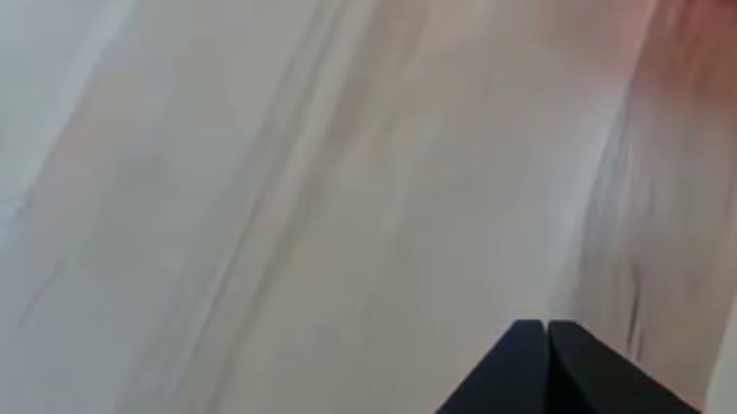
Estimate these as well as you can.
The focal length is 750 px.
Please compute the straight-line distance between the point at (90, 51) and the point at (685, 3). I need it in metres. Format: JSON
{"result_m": 0.162}
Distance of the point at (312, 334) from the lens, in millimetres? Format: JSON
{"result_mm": 186}
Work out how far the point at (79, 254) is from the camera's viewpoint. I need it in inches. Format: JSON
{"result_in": 7.8}
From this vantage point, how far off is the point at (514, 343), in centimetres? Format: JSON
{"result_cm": 9.3}
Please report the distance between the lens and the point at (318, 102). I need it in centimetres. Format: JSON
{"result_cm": 20.2}
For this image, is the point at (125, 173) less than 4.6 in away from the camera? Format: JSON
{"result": false}
